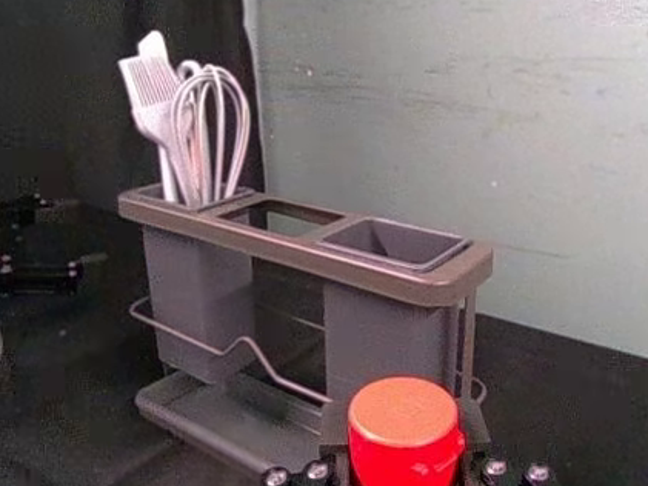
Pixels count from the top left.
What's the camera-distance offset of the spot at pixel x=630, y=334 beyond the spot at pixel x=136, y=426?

13.8 inches

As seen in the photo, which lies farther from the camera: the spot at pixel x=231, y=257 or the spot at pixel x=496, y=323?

The spot at pixel x=496, y=323

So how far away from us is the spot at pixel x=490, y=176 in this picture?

32.6 inches

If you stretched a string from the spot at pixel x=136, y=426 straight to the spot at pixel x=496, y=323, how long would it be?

12.2 inches

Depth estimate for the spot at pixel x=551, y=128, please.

29.8 inches

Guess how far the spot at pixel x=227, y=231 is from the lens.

12.9 inches

